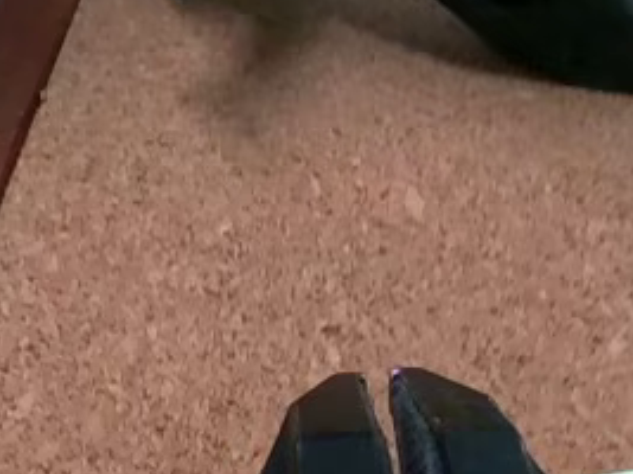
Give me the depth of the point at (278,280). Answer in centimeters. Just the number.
14.3
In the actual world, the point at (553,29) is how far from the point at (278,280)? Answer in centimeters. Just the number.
8.6
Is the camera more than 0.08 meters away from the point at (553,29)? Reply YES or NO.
YES
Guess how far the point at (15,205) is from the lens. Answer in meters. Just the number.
0.154
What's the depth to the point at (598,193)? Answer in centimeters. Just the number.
16.6
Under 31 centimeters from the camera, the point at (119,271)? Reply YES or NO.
YES
